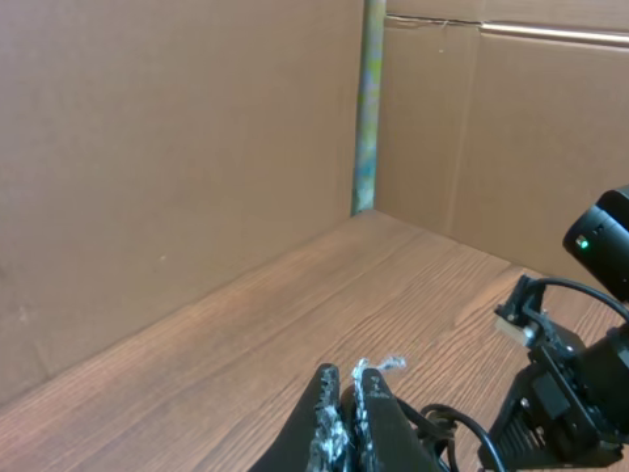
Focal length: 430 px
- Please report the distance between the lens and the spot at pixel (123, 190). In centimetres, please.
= 61.8
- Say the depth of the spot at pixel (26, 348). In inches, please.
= 23.6
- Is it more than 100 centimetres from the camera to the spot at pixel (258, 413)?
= no
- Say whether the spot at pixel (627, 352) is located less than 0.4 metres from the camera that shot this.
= yes
